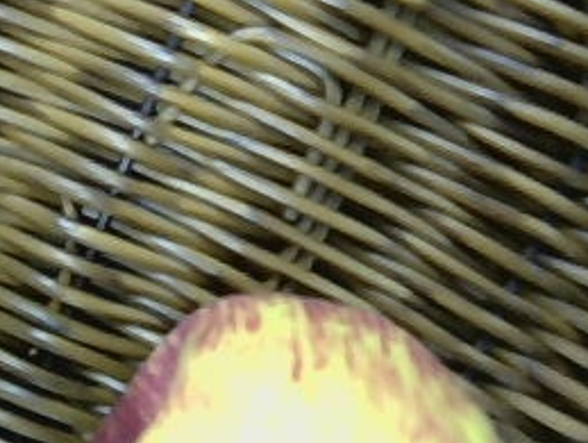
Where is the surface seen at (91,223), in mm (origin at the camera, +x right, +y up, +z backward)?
(-35, 0, -180)

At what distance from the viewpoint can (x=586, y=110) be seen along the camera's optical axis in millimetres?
179

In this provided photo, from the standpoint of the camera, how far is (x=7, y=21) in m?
0.17

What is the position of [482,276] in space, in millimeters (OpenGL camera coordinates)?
(32, -9, -187)

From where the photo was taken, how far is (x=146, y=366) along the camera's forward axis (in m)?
0.14

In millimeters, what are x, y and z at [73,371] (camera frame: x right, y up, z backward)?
(-39, -27, -187)

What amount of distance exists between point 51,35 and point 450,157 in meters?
0.07

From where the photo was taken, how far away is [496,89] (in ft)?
0.59

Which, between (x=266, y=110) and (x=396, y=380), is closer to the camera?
(x=396, y=380)

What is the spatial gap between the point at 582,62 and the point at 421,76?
0.03 metres

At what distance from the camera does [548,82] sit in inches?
7.00

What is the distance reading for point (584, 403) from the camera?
0.621 ft

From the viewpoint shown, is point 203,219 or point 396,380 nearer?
point 396,380

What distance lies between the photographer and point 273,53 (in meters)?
0.18

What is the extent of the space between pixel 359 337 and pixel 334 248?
0.160 ft

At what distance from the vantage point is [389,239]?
185 millimetres

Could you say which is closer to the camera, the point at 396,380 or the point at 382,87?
the point at 396,380

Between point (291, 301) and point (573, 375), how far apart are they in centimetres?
6.7

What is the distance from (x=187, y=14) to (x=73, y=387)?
6.8 centimetres

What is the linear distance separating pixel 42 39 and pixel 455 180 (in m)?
0.07

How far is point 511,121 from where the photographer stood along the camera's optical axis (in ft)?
0.59
